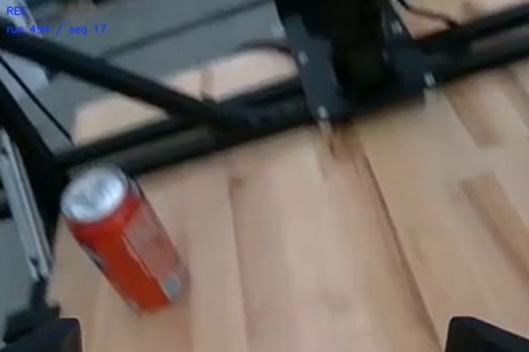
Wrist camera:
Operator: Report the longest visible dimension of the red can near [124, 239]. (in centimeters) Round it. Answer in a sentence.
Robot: A ruler laid along the red can near [124, 239] would read about 13 cm.
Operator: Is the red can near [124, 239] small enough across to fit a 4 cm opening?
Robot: Nope.
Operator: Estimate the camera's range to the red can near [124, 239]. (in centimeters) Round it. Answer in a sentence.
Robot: The camera depth at the red can near [124, 239] is 42 cm.
